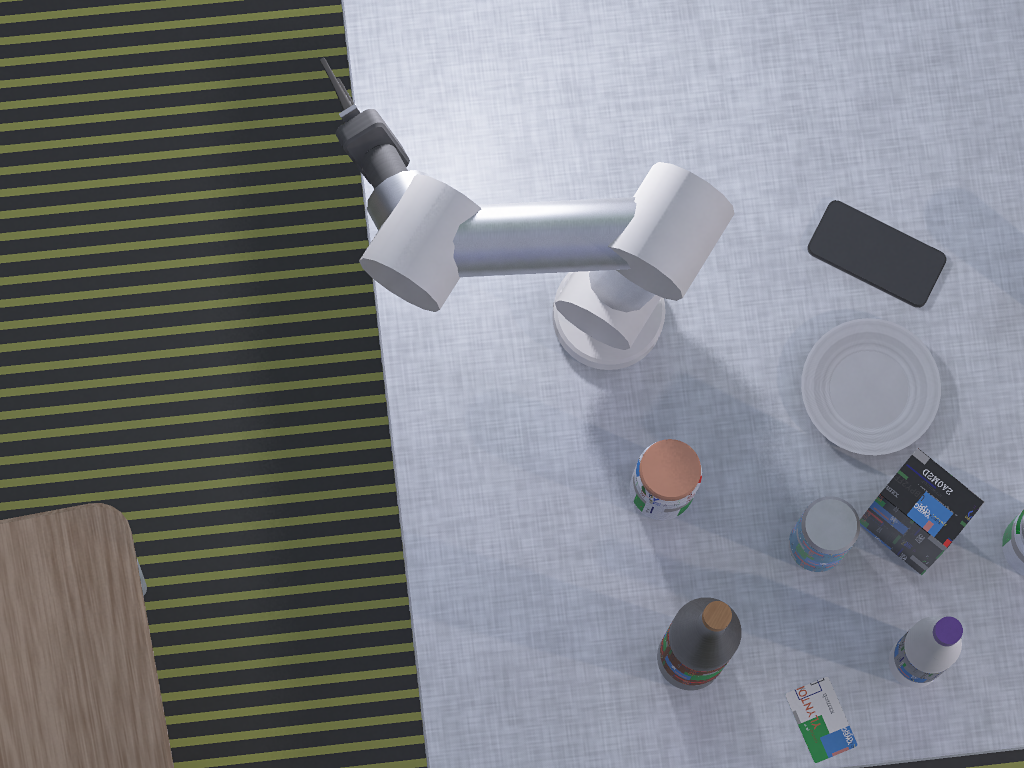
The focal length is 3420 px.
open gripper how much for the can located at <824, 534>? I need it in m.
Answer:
0.06 m
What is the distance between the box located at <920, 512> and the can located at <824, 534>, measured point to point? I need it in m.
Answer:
0.11 m
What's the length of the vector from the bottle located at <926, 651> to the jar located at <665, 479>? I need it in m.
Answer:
0.35 m
